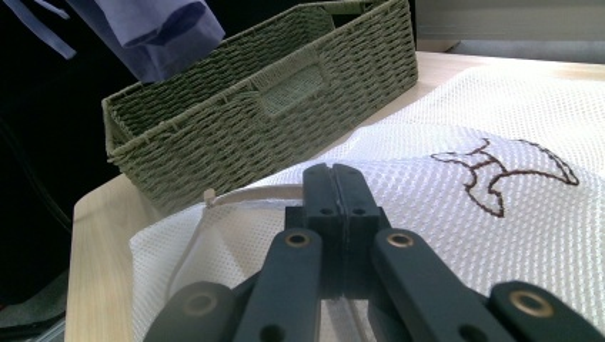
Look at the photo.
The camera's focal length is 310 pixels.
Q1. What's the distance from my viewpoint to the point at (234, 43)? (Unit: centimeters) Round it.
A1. In camera coordinates, the point at (234, 43) has a depth of 53 cm.

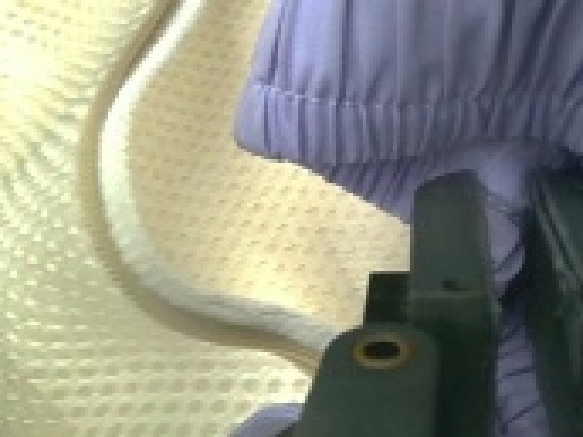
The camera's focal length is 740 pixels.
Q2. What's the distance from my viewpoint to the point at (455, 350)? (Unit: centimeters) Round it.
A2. In camera coordinates, the point at (455, 350) has a depth of 7 cm.

